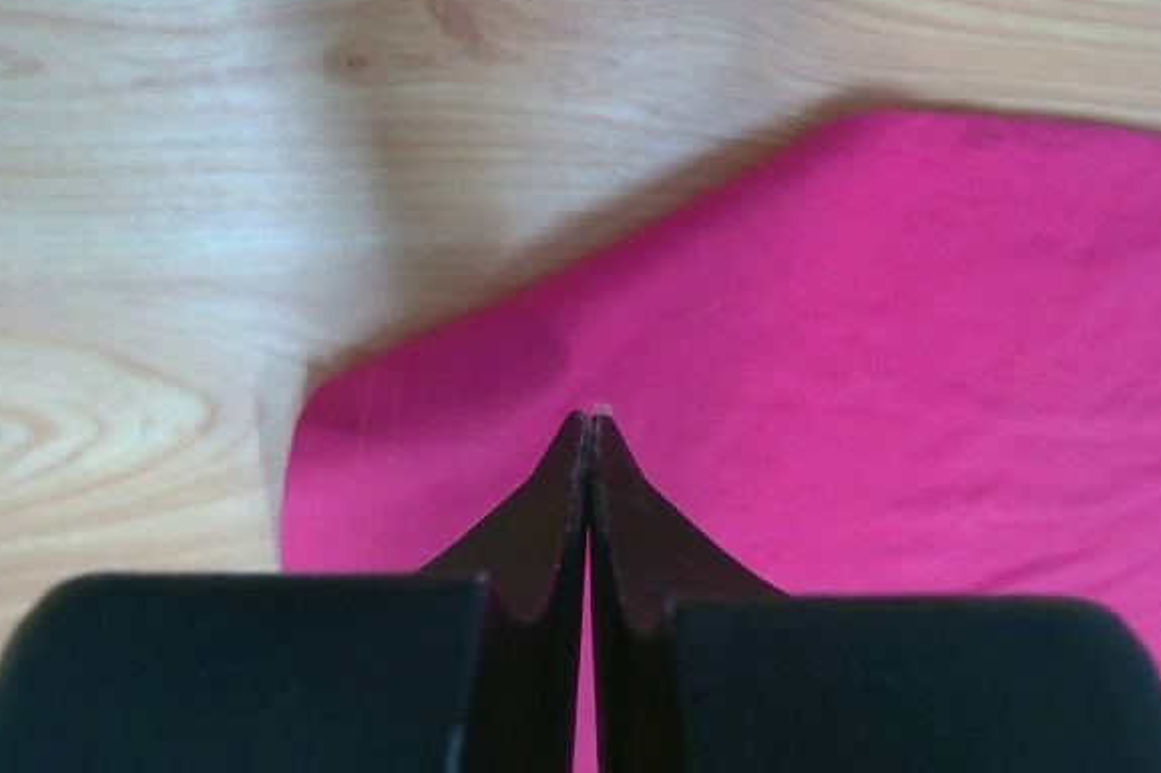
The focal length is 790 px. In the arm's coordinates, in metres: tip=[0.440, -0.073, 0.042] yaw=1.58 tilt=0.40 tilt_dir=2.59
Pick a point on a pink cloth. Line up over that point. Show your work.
Pink cloth: pixel (916, 362)
Going straight down, the gripper lands at: (562, 363)
Offset right in the image ~ 0.093 m
Offset up in the image ~ -0.015 m
Image right, in the arm's axes = (cos(yaw), sin(yaw)) = (cos(1.58), sin(1.58)) = (-0.009, 1.000)
Image up, in the arm's axes = (-sin(yaw), cos(yaw)) = (-1.000, -0.009)
Move = offset right * image right + offset up * image up = 0.093 * (-0.009, 1.000) + (-0.015) * (-1.000, -0.009) = (0.014, 0.093) m
Target = tip + move = (0.440, -0.073) + (0.014, 0.093) = (0.454, 0.020) m
Distance to move = sqrt(0.014**2 + 0.093**2) = 0.094 m
Lined up to begin with (within 0.02 m)? 0.094 >= 0.02, so no
